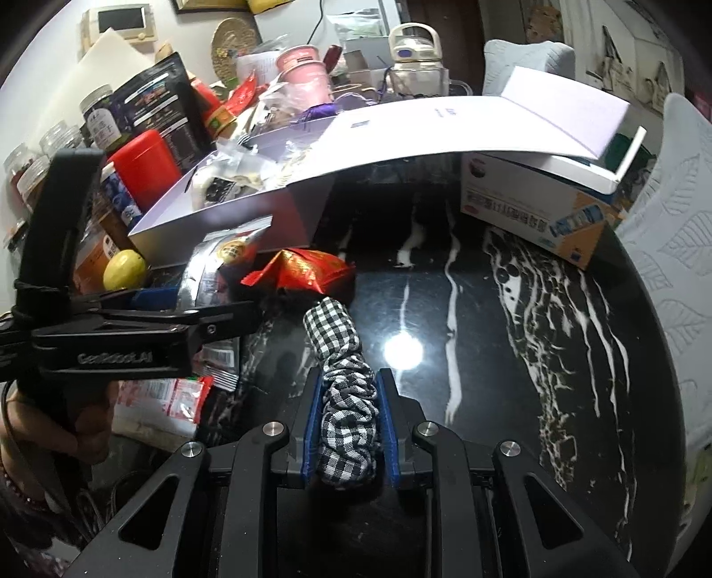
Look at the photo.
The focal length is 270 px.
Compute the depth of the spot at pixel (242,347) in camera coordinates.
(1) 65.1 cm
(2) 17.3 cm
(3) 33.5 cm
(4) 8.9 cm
2

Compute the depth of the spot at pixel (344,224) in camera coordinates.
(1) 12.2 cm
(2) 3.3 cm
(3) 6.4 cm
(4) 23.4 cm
4

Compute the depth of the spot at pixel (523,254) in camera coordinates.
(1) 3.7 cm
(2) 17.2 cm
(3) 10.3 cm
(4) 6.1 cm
2

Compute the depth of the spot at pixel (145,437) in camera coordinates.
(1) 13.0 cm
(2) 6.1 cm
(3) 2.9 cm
1

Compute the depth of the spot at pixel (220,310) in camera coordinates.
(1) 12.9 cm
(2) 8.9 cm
1

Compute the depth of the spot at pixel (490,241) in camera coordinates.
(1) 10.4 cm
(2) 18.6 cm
2

